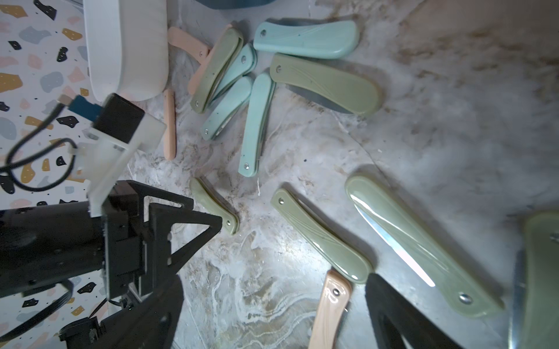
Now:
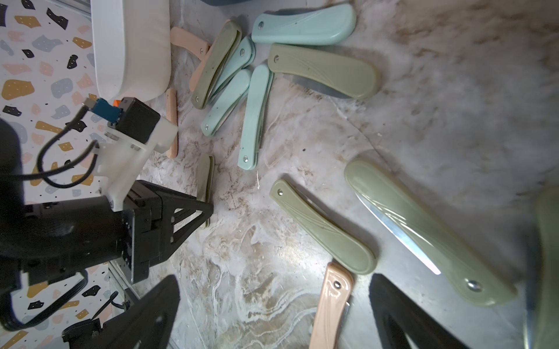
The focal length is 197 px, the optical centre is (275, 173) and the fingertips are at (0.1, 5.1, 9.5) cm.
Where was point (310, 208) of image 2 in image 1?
[311, 218]
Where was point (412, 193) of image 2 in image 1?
[409, 209]
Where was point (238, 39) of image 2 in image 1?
[240, 46]
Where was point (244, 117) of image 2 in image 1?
[245, 124]
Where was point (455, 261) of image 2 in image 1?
[448, 275]
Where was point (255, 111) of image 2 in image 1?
[256, 119]
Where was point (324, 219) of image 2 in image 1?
[324, 229]
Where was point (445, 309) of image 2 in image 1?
[437, 317]
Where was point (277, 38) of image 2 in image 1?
[279, 48]
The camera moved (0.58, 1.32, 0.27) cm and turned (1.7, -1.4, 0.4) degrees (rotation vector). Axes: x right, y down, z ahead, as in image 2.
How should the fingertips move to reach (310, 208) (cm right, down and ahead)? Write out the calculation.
Same point in image 1: (311, 218)
Lens distortion: small
With the camera's turn undone = (311, 218) rotated by (-1.7, 1.4, -0.4) degrees = (317, 224)
Parallax in y = 224 - 208 = 16 px
Pixels from centre = 224 - 173 = 51 px
Depth = (focal length * move down - pixels from centre * move ahead) / parallax = (197 * 1.32 - 51 * 0.27) / 16 = (260.04 - 13.77) / 16 = 246.27 / 16 = 15.4 cm
Right of the camera ~ 2.8 cm
Down from the camera ~ 2.6 cm
Offset = (right, down, depth) - fingertips = (2.8, 2.6, 15.4) - (0.1, 5.1, 9.5) = (2.7, -2.5, 5.9) cm
Would closing now pinch that exact spot? no
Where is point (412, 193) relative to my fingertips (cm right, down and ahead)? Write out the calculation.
Same point in image 1: (409, 209)
Lens distortion: small
With the camera's turn undone = (409, 209) rotated by (-1.7, 1.4, -0.4) degrees = (417, 215)
Parallax in y = 215 - 193 = 22 px
Pixels from centre = 215 - 173 = 42 px
Depth = (focal length * move down - pixels from centre * move ahead) / parallax = (197 * 1.32 - 42 * 0.27) / 22 = (260.04 - 11.34) / 22 = 248.7 / 22 = 11.3 cm
Right of the camera = (x - centre x) * depth / focal length = (412 - 275) * 11.3 / 197 = 7.9 cm
Down from the camera = (y - centre y) * depth / focal length = (193 - 173) * 11.3 / 197 = 1.1 cm
Offset = (right, down, depth) - fingertips = (7.9, 1.1, 11.3) - (0.1, 5.1, 9.5) = (7.8, -4.0, 1.8) cm
Would closing now pinch that exact spot? no
